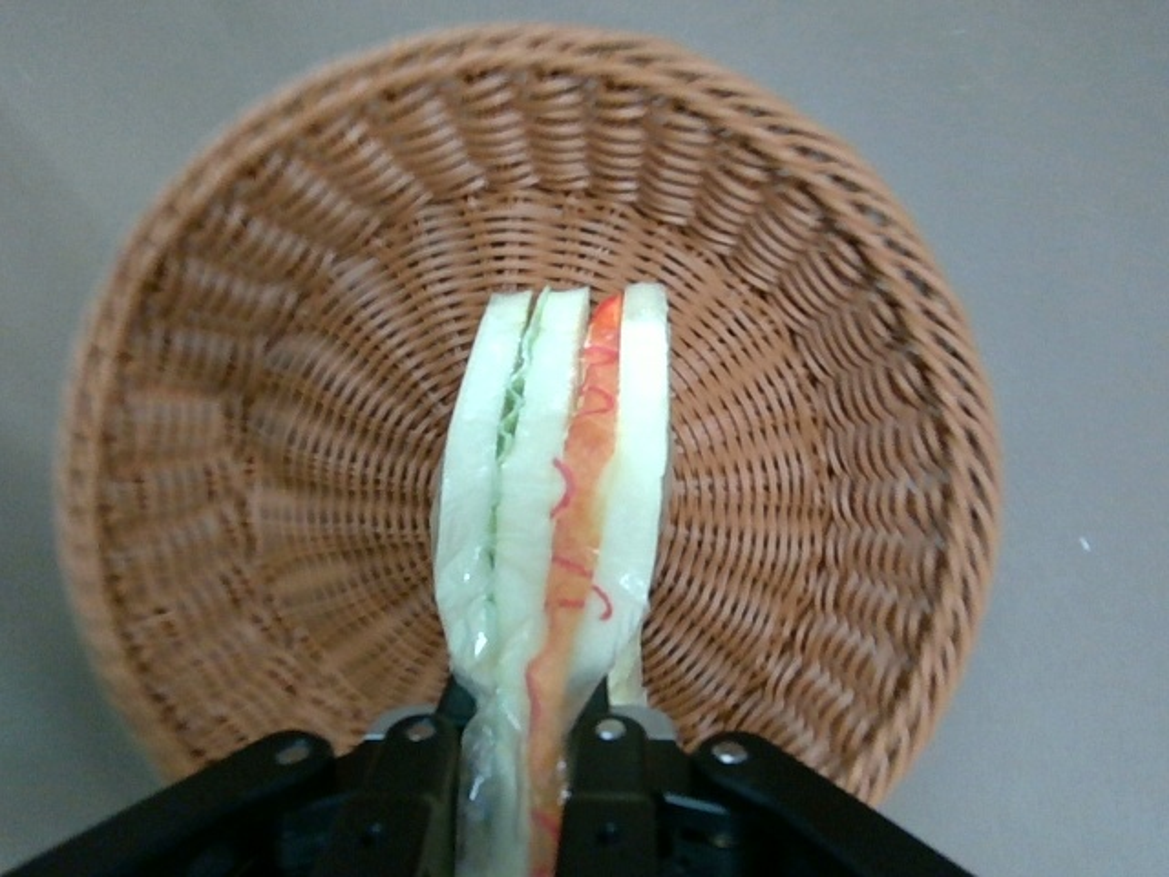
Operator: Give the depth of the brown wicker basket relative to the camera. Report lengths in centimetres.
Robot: 26.0 centimeters
